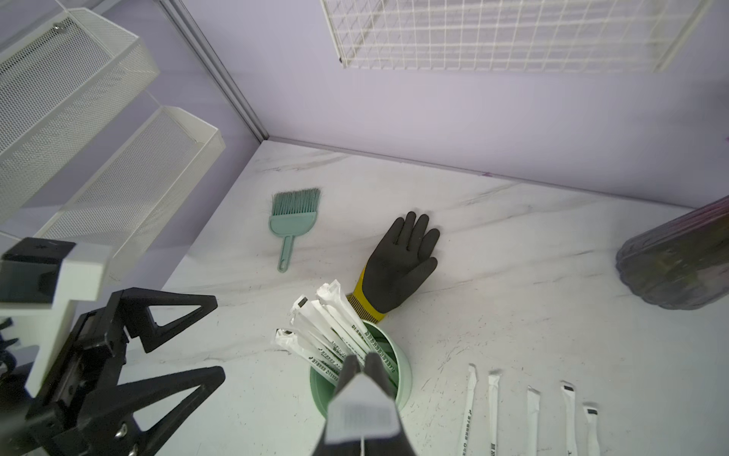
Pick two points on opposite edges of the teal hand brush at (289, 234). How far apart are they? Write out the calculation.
Actual span ≈ 18.8 cm
Opposite edges: (282, 272), (298, 190)
Apparent span = √((298 − 282)² + (272 − 190)²) = 84 px
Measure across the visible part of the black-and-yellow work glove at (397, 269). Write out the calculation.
Actual span ≈ 10.5 cm
Opposite edges: (373, 252), (420, 285)
Apparent span = √((420 − 373)² + (285 − 252)²) = 57 px
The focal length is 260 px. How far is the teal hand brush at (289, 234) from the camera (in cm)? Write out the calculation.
Distance = focal length × actual span ÷ apparent span = 260 × 18.8 ÷ 84 = 58.2 cm
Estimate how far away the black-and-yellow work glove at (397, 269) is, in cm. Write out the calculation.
Distance = focal length × actual span ÷ apparent span = 260 × 10.5 ÷ 57 = 47.9 cm
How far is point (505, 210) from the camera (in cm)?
48.5
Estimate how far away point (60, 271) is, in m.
0.161
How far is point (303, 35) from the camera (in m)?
0.477
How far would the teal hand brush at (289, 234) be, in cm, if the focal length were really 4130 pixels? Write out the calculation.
Distance = focal length × actual span ÷ apparent span = 4130 × 18.8 ÷ 84 = 924.3 cm
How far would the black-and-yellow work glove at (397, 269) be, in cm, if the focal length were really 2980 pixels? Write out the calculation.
Distance = focal length × actual span ÷ apparent span = 2980 × 10.5 ÷ 57 = 548.9 cm
